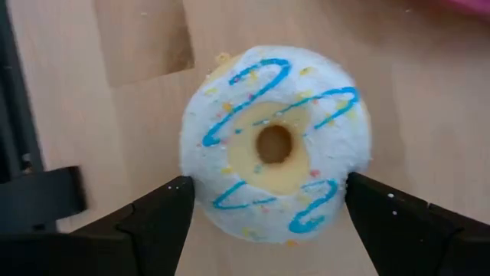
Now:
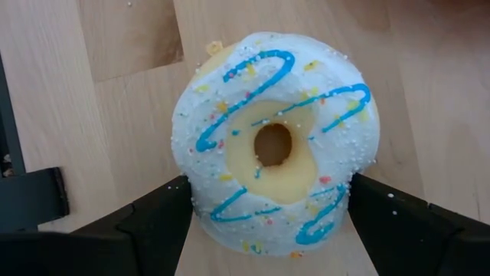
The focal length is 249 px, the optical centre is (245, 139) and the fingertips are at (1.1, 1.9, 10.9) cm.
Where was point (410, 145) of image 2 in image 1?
[400, 145]
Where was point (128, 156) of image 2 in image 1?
[142, 153]
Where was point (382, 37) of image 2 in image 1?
[375, 48]
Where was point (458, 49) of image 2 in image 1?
[444, 59]
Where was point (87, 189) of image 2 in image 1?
[103, 185]
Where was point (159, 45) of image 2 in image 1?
[171, 54]
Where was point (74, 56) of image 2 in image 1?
[93, 62]
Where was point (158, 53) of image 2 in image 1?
[170, 61]
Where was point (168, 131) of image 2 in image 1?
[179, 130]
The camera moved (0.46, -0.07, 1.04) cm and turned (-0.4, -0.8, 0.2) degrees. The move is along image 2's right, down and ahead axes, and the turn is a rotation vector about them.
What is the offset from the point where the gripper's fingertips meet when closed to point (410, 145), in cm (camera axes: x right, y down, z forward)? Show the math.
In image 1: (400, 145)
Lens distortion: small
Without the rotation = (400, 145) rotated by (0.4, 0.8, -0.2) degrees = (405, 143)
Shift in x = 405 - 410 = -5 px, too small to triangulate
Estimated depth ≈ 10.2 cm
Right of the camera = (x - centre x) * depth / focal length = (410 - 245) * 10.2 / 249 = 6.8 cm
Down from the camera = (y - centre y) * depth / focal length = (145 - 139) * 10.2 / 249 = 0.2 cm
From the fingertips = (right, down, depth) - fingertips = (6.8, 0.2, 10.2) - (1.1, 1.9, 10.9) = (5.7, -1.7, -0.7) cm
Is that point where the fingertips would close? no
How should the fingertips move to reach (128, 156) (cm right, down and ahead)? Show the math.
In image 1: (142, 153)
Lens distortion: small
Without the rotation = (142, 153) rotated by (0.4, 0.8, -0.2) degrees = (146, 152)
Shift in x = 146 - 128 = 18 px
Pixels from centre = 146 - 245 = -99 px
Depth = (focal length * move right - pixels from centre * move ahead) / shift = (249 * 0.46 - (-99) * 1.04) / 18 = (114.54 - (-102.96)) / 18 = 217.5 / 18 = 12.1 cm
Right of the camera = (x - centre x) * depth / focal length = (128 - 245) * 12.1 / 249 = -5.7 cm
Down from the camera = (y - centre y) * depth / focal length = (156 - 139) * 12.1 / 249 = 0.8 cm
From the fingertips = (right, down, depth) - fingertips = (-5.7, 0.8, 12.1) - (1.1, 1.9, 10.9) = (-6.8, -1.1, 1.2) cm
Is that point where the fingertips would close? no
